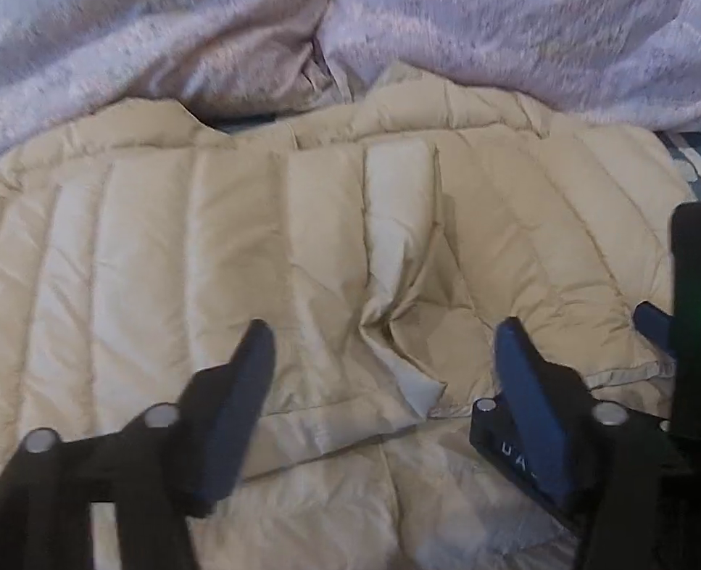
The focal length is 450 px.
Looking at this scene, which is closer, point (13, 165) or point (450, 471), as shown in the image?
point (450, 471)

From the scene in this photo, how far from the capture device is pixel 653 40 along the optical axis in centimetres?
27.5

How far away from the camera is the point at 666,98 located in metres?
0.314

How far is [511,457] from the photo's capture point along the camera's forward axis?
0.141 meters

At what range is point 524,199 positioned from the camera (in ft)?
0.811

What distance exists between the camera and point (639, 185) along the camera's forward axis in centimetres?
24.2

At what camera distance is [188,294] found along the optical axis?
7.18 inches

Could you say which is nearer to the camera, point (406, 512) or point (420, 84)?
point (406, 512)

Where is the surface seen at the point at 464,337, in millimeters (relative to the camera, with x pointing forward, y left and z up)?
(215, -56, -27)

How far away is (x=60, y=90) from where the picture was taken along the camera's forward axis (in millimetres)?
266

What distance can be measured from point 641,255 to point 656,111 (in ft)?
0.691

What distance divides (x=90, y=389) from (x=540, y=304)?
228 mm

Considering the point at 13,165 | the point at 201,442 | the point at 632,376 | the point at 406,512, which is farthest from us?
the point at 13,165

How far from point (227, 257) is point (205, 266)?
11mm

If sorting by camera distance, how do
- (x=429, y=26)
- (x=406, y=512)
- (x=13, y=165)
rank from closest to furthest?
(x=406, y=512), (x=13, y=165), (x=429, y=26)

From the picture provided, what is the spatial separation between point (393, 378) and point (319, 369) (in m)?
0.029

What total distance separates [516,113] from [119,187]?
0.284 metres

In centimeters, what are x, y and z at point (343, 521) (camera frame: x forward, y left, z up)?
(15.3, 0.4, -9.1)

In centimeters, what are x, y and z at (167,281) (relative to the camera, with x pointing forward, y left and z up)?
(18.7, 8.2, -0.1)

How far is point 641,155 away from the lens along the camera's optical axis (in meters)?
0.254

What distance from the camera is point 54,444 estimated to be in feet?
0.237

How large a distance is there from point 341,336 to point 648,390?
160 millimetres
